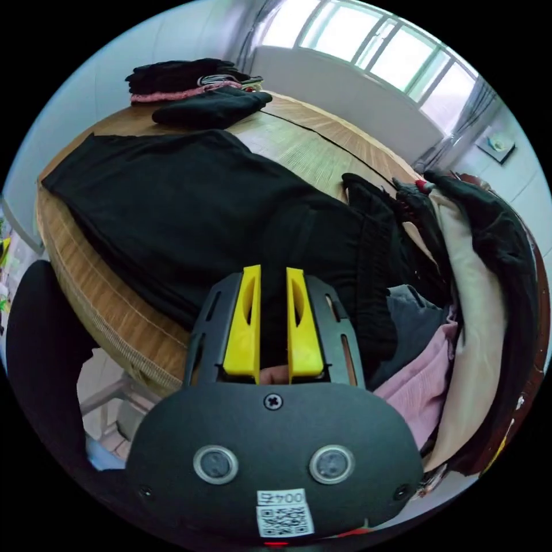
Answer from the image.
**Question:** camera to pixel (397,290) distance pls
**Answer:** roughly 9.3 inches

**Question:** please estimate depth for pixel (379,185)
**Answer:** roughly 17.2 inches

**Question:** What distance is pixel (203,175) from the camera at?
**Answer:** roughly 8.1 inches

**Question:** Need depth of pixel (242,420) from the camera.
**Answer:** roughly 1.5 inches

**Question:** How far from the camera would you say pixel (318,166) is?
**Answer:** roughly 13.8 inches

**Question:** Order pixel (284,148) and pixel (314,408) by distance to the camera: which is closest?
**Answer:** pixel (314,408)

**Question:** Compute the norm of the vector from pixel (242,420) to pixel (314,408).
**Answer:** roughly 0.9 inches

